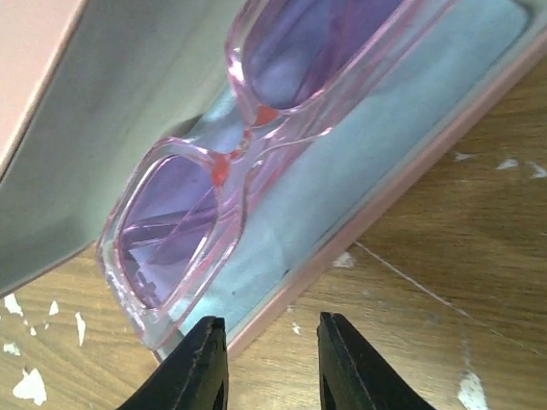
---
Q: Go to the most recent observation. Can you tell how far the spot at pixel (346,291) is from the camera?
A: Approximately 12.2 centimetres
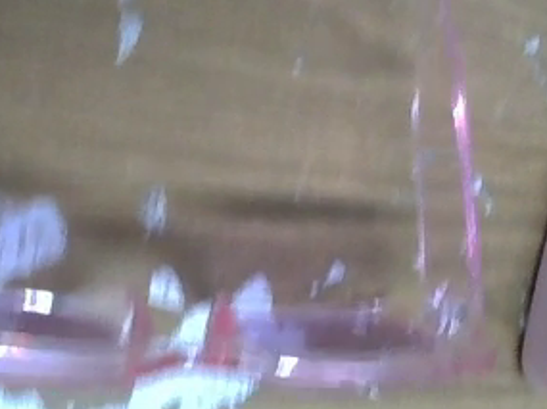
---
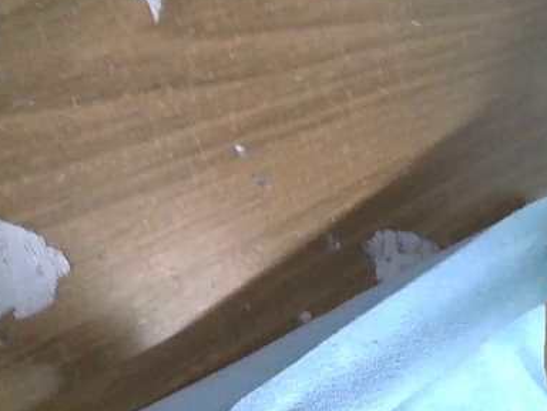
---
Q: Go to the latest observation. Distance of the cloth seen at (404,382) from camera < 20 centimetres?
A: Yes
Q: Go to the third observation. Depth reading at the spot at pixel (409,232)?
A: Approximately 14.0 centimetres
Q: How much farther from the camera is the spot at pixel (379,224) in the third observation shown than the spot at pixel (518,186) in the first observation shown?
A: 3.5 centimetres
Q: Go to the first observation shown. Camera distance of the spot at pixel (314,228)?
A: Approximately 12.4 centimetres
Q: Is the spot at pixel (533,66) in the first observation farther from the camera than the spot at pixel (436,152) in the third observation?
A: No
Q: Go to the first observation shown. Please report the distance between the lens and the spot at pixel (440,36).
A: Approximately 10.8 centimetres
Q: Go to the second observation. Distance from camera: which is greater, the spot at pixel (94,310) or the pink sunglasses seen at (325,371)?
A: The pink sunglasses seen at (325,371)
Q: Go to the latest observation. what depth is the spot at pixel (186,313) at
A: Approximately 10.7 centimetres
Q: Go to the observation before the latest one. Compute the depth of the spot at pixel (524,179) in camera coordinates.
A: Approximately 23.0 centimetres
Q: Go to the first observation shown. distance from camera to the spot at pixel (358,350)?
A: Approximately 7.4 centimetres
